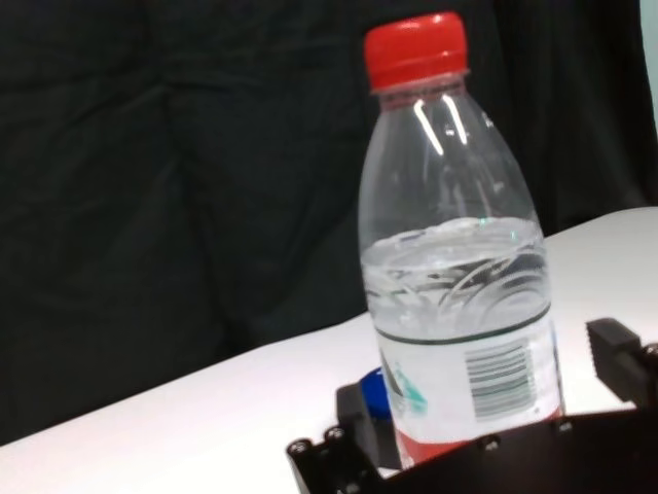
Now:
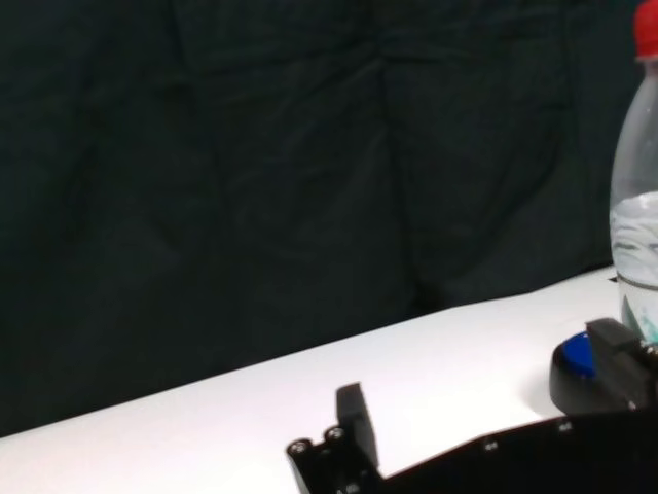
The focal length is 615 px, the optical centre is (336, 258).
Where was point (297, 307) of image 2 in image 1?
[81, 362]
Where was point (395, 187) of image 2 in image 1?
[191, 222]
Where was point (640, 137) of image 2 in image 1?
[378, 177]
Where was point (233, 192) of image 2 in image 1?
out of view
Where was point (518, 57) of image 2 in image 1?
[310, 86]
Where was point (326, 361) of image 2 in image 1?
[116, 423]
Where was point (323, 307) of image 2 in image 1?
[114, 359]
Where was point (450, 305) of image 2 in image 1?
[261, 343]
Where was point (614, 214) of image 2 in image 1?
[362, 261]
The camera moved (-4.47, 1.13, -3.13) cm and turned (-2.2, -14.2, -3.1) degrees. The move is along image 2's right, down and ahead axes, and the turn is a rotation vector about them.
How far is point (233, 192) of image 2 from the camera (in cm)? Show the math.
Match in image 1: out of view, so can't triangulate
Depth by eye ≈ 53.3 cm
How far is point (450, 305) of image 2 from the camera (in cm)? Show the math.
Match in image 1: (261, 343)
Lens distortion: small
With the camera's turn undone = (261, 343) rotated by (2.2, 14.2, 3.1) degrees = (410, 319)
Disparity in x = 410 − 450 = -40 px
Pixels from centre = 410 − 336 = 74 px
Depth = (focal length × move right − pixels from centre × move ahead) ÷ disparity = (615 × (-4.47) − 74 × (-3.13)) ÷ (-40) = (-2749.05 − (-231.62)) ÷ (-40) = -2517.43 ÷ (-40) = 62.9 cm
